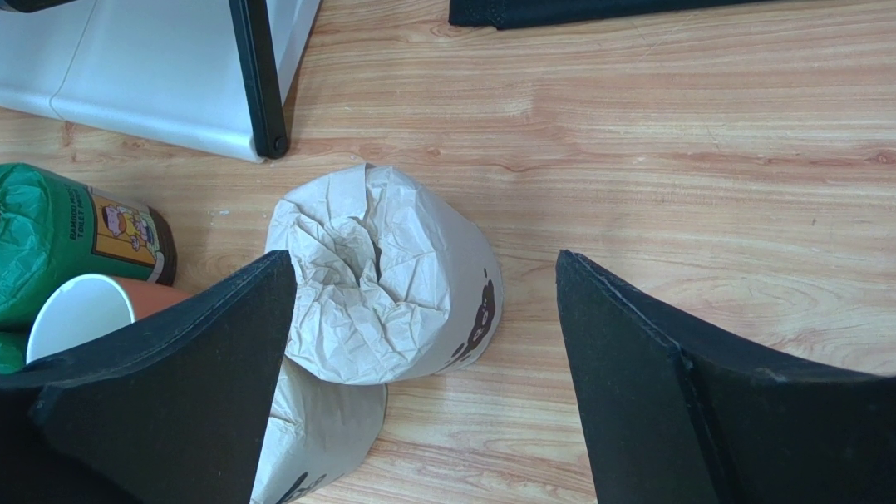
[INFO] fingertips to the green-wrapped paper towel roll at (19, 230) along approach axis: 111 mm
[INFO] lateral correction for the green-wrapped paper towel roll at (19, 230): left
